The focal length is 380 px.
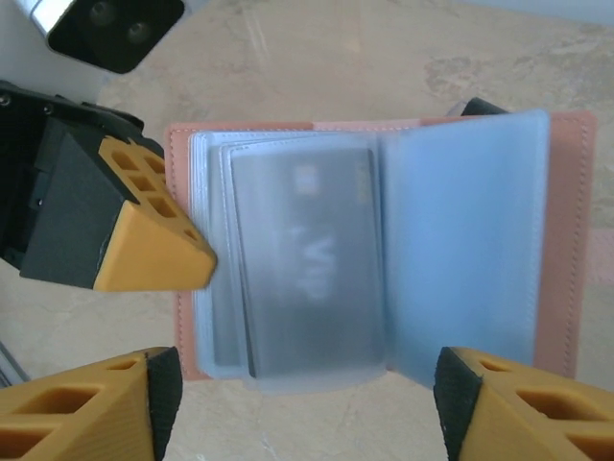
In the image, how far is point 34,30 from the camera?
13.6 centimetres

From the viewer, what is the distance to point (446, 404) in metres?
0.09

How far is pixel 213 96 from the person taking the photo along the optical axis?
1.775 feet

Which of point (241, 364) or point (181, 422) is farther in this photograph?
point (181, 422)

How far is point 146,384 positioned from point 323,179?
8.8 cm

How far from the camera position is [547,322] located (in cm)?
13.7

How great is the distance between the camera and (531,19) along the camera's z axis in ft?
1.63

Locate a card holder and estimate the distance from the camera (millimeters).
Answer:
(566, 240), 134 millimeters

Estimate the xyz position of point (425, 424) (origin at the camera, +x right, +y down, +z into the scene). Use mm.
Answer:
(91, 147, 281)

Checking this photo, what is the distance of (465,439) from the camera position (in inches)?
3.09

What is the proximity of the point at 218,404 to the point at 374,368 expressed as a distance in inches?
8.63

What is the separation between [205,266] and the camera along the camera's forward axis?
0.14 meters

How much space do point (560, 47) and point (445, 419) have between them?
536mm

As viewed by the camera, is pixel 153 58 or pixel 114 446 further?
pixel 153 58

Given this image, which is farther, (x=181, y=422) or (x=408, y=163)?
(x=181, y=422)

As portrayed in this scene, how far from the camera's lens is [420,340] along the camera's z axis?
0.14m

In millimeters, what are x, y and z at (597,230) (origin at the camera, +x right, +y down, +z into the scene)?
(260, 2, 333)

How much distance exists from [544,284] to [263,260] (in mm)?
103
